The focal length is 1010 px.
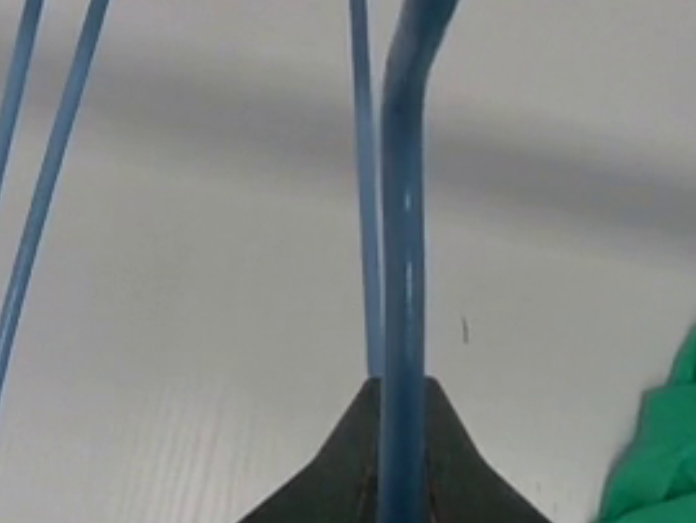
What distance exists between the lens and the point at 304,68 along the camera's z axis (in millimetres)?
520

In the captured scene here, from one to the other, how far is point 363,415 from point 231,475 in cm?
37.2

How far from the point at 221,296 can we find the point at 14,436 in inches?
4.59

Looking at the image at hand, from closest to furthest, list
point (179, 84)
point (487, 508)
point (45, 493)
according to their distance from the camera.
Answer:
point (487, 508) < point (45, 493) < point (179, 84)

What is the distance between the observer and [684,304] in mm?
510

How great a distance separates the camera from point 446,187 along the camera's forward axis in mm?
513

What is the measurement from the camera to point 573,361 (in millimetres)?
502

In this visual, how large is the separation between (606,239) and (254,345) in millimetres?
187

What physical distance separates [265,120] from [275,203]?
4.3 cm

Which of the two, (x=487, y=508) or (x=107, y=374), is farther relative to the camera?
(x=107, y=374)

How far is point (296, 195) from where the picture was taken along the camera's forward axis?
509 millimetres

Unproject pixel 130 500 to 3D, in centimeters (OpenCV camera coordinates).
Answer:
(-10.2, 11.3, 48.0)

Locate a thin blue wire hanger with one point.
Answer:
[399, 218]

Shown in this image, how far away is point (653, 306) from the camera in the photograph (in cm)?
50.9

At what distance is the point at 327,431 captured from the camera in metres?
0.490

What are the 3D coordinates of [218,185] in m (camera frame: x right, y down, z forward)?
(-0.064, -0.038, 0.508)

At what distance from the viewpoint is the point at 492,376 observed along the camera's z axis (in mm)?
498
